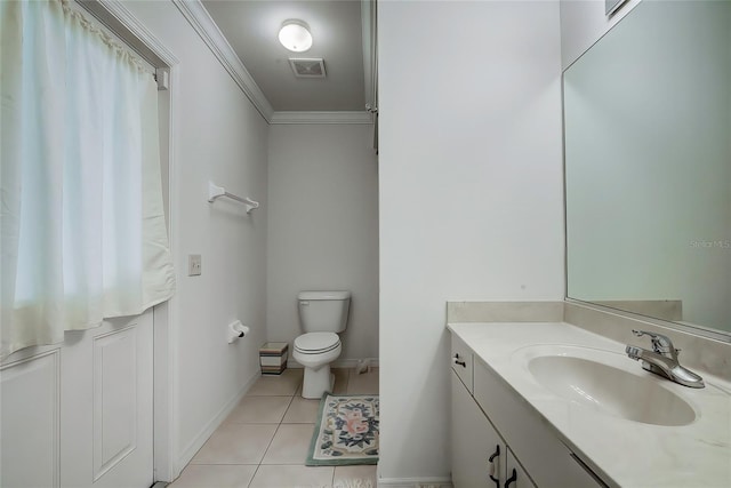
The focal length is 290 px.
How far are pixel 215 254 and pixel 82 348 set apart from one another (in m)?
0.82

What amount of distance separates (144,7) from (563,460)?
198cm

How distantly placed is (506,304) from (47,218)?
1645mm

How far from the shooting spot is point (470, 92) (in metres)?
1.32

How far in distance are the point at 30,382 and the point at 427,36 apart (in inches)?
74.7

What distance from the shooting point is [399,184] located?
1.30 m

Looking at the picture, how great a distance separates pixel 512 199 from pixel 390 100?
702 mm

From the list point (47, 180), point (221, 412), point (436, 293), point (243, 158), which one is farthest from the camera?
point (243, 158)

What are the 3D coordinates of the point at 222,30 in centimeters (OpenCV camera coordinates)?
(-86, -128, 175)

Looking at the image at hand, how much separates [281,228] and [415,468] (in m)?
2.14

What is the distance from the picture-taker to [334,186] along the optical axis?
2.78 metres

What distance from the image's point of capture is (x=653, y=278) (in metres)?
0.93

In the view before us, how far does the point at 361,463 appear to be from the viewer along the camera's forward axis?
146 centimetres

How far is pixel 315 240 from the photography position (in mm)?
2781

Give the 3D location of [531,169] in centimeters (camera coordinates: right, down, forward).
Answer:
(74, -33, 131)

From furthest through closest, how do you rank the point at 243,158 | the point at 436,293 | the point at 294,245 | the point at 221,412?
the point at 294,245, the point at 243,158, the point at 221,412, the point at 436,293

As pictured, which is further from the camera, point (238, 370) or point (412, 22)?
point (238, 370)

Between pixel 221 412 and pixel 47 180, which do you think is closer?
pixel 47 180

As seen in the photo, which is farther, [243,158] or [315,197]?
[315,197]

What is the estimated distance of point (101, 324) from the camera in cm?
104

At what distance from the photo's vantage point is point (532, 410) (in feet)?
1.97

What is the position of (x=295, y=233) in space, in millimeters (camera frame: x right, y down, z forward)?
(-669, -98, 2783)

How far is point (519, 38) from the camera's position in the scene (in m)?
1.32
